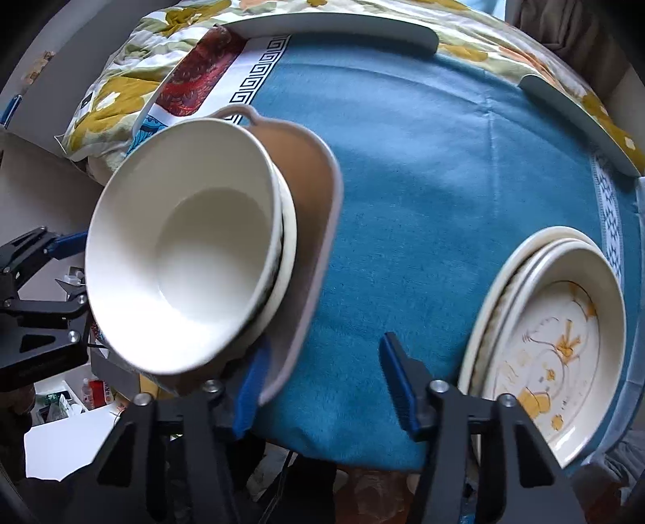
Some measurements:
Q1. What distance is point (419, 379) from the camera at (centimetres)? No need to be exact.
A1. The depth is 8 centimetres.

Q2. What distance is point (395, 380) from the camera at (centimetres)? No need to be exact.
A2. The depth is 9 centimetres.

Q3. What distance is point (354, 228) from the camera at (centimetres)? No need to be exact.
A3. The depth is 15 centimetres.

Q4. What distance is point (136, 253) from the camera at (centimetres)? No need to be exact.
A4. The depth is 11 centimetres.

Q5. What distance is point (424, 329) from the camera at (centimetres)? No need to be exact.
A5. The depth is 14 centimetres.

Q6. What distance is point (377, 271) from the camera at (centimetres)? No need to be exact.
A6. The depth is 15 centimetres.

